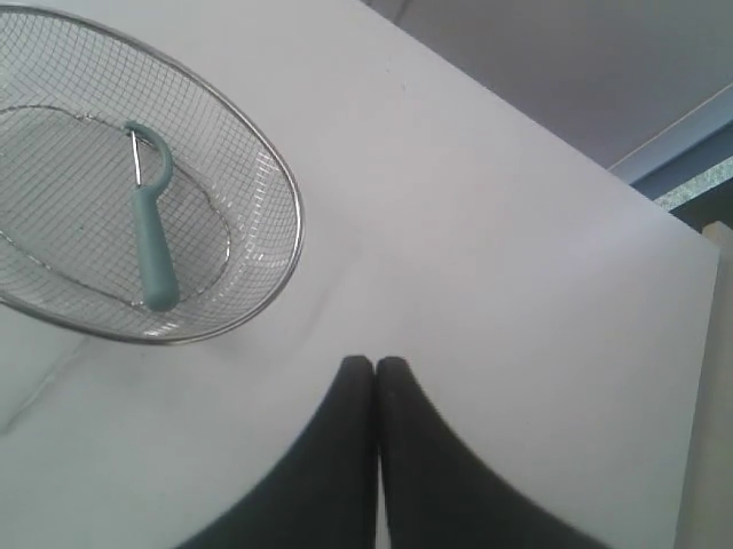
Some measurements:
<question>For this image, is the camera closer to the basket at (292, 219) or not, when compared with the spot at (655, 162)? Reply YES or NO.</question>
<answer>YES.</answer>
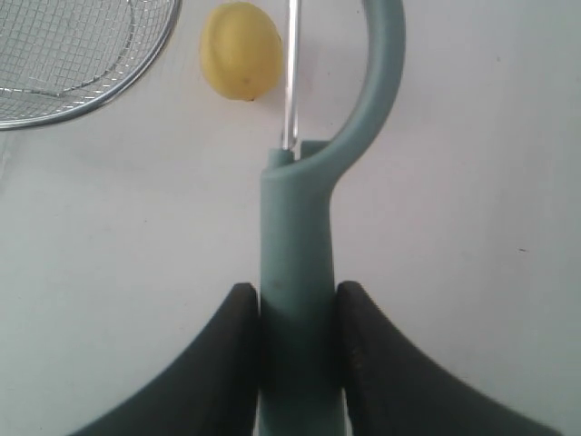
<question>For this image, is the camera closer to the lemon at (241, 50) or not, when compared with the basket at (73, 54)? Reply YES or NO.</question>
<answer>YES.</answer>
